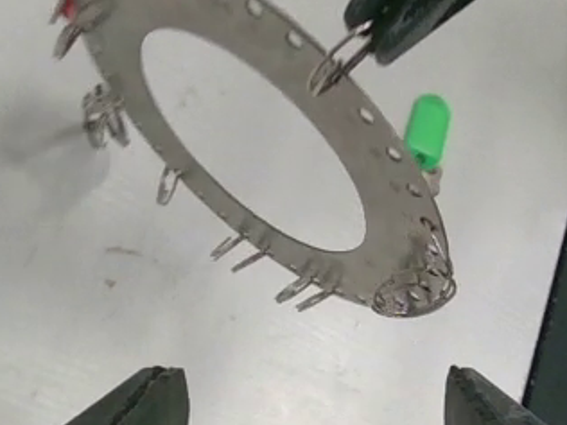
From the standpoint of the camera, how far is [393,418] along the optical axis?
394 millimetres

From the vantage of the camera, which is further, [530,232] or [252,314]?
[530,232]

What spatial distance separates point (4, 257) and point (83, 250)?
0.034 metres

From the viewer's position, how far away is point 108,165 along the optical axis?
0.374m

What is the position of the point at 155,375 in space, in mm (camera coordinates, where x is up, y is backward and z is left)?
(-29, -135, 22)

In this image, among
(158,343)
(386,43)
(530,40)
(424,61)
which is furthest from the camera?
(530,40)

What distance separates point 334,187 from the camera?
1.369ft

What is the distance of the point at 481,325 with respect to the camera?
0.430 meters

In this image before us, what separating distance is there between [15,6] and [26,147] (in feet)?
0.226

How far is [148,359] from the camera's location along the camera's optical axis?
0.356m

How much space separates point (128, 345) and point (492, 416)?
26.7 cm

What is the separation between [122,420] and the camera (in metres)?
0.110

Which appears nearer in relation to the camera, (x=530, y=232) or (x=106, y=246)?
(x=106, y=246)

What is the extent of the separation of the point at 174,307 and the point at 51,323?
56 mm

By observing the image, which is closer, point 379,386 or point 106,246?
point 106,246

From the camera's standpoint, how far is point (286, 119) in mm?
418

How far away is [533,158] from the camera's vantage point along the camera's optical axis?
0.477m

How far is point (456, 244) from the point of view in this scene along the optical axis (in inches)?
17.25

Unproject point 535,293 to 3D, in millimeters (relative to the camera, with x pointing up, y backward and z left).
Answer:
(-48, -450, -149)

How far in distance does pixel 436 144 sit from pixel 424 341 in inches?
4.45

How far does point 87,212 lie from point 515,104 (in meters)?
0.269

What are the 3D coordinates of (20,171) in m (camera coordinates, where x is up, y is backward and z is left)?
(0.018, -0.358, 0.117)

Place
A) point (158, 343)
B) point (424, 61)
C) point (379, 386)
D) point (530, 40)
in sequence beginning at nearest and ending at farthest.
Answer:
1. point (158, 343)
2. point (379, 386)
3. point (424, 61)
4. point (530, 40)
